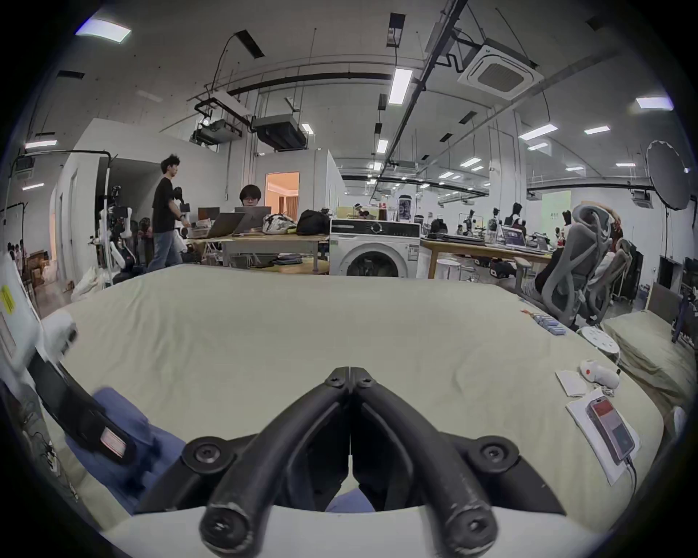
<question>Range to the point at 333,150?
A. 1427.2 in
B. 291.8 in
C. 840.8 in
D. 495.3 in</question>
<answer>B.</answer>
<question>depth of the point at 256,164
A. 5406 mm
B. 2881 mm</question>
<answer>A.</answer>
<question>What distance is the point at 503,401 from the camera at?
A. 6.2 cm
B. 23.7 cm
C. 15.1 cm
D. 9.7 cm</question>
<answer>B.</answer>
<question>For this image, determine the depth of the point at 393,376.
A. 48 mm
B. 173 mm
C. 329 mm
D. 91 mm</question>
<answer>C.</answer>
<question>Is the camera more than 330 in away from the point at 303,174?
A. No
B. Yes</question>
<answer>A.</answer>
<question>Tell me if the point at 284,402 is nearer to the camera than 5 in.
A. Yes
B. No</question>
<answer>B.</answer>
